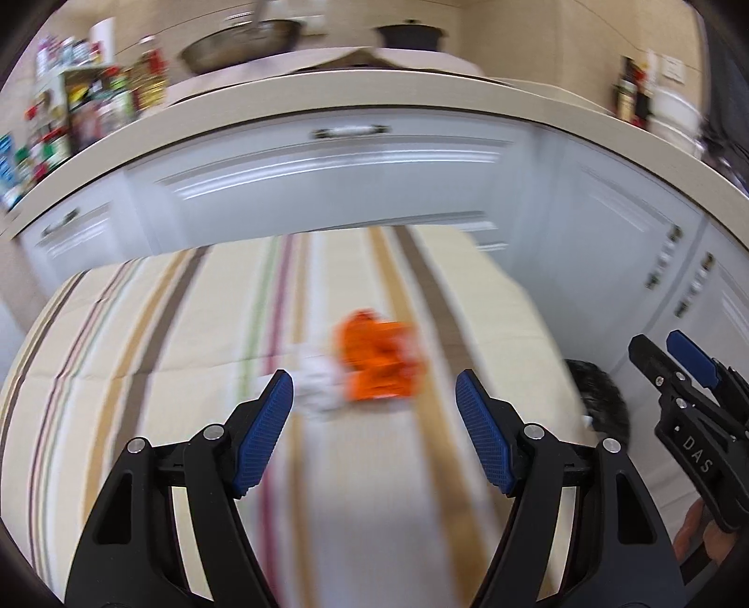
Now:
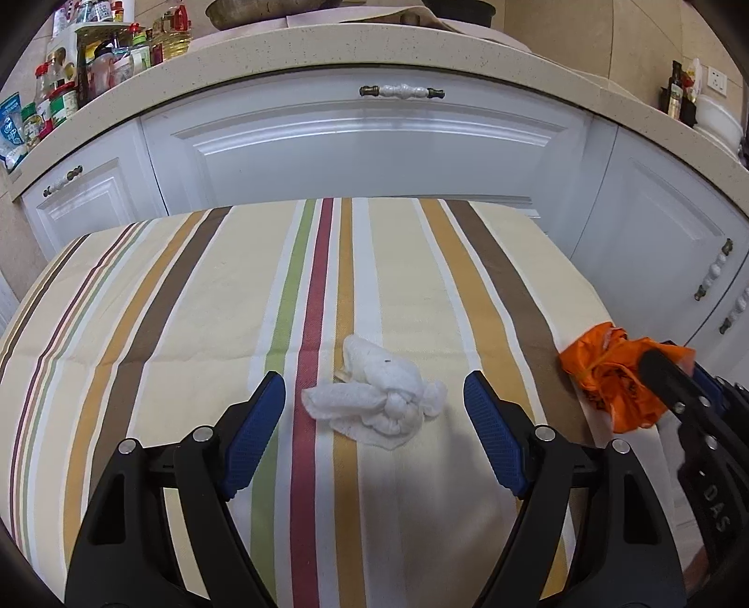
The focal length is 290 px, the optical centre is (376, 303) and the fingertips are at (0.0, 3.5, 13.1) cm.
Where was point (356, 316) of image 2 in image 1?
[307, 332]
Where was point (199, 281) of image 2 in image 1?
[190, 309]
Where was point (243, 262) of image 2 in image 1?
[223, 293]
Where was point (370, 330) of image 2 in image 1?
[316, 342]
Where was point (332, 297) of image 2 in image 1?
[288, 317]
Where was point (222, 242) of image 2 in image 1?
[208, 276]
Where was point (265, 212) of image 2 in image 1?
[239, 249]
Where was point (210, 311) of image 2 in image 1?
[199, 332]
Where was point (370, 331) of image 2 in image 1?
[316, 342]
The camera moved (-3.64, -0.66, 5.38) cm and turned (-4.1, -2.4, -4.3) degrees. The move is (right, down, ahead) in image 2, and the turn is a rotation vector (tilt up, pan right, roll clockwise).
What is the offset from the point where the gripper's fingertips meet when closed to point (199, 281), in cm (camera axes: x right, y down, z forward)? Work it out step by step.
Same point in image 1: (190, 309)
Lens distortion: too large to triangulate
Estimated depth ≈ 21.5 cm
Right of the camera ≈ -15.2 cm
Down from the camera ≈ -1.8 cm
From the fingertips = (right, down, depth) - fingertips = (-15.2, -1.8, 21.5) - (0.0, 3.5, 13.1) = (-15.2, -5.3, 8.4) cm
Is that point where the fingertips would close? no
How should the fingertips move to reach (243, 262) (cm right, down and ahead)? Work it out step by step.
Same point in image 1: (223, 293)
Lens distortion: too large to triangulate
Estimated depth ≈ 23.1 cm
Right of the camera ≈ -11.5 cm
Down from the camera ≈ -3.5 cm
From the fingertips = (right, down, depth) - fingertips = (-11.5, -3.5, 23.1) - (0.0, 3.5, 13.1) = (-11.5, -7.0, 10.0) cm
Is that point where the fingertips would close? no
